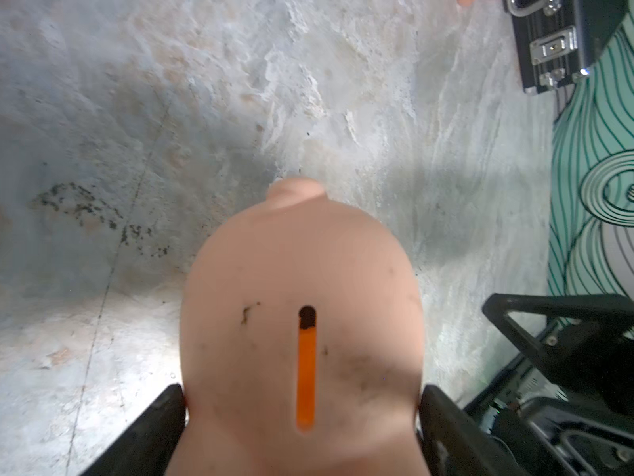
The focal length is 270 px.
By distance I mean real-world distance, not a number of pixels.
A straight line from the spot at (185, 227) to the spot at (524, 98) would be 487 mm long.
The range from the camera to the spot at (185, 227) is 146 mm.
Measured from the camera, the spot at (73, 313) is 118 mm away.
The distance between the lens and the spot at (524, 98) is 407 mm.
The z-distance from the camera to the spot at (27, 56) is 105 mm.
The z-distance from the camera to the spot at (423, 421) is 93 mm.
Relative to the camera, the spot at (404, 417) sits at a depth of 82 mm.
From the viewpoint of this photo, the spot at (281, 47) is 175 mm away.
